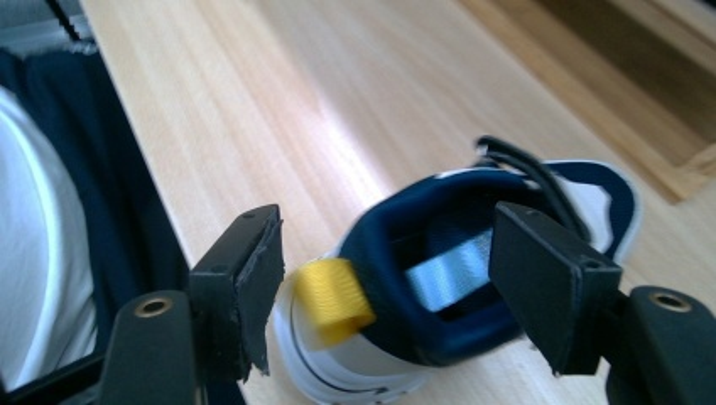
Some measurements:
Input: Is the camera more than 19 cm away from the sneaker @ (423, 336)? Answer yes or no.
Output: no
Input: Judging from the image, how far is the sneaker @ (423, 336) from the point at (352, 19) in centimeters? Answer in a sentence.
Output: A straight line from the sneaker @ (423, 336) to the point at (352, 19) would be 30.5 cm long.
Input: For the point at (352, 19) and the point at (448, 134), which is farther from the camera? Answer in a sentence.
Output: Given the point at (352, 19) and the point at (448, 134), the farther one from the lens is the point at (352, 19).
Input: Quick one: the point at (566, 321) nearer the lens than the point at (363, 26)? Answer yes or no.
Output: yes
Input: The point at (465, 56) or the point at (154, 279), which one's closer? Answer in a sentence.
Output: Between the point at (154, 279) and the point at (465, 56), the one that comes first in depth is the point at (154, 279).
